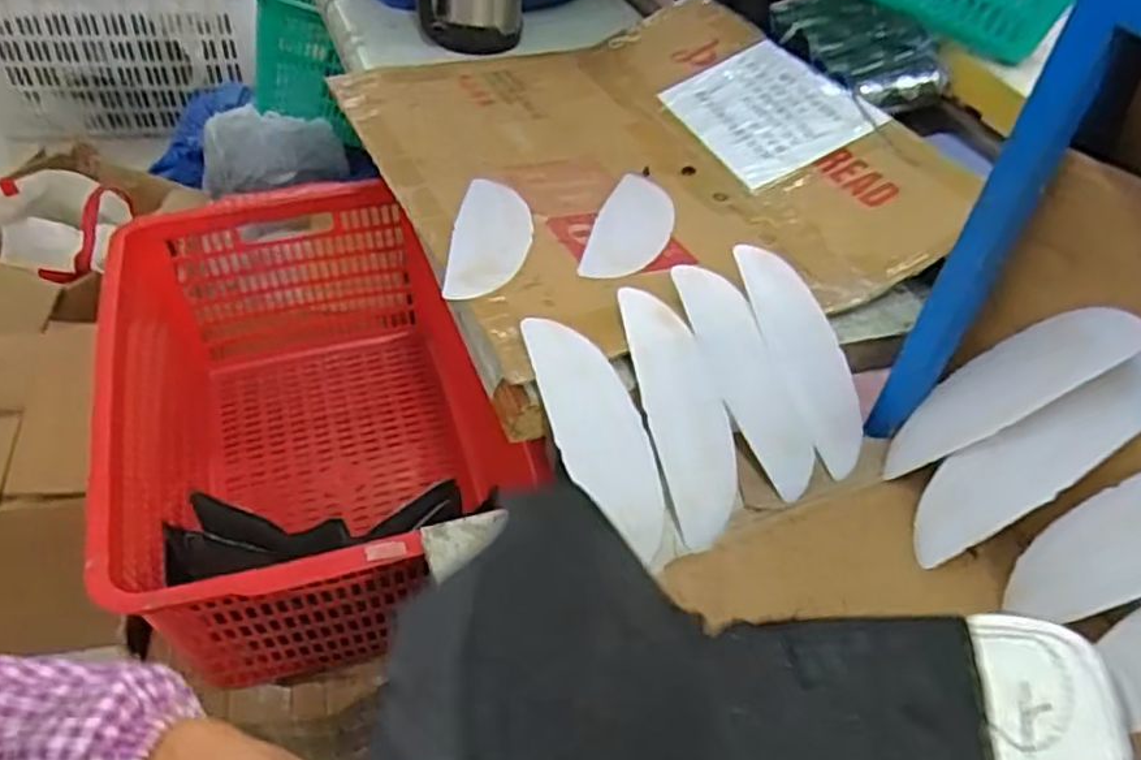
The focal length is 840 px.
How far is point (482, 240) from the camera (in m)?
0.705
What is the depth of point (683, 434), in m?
0.612
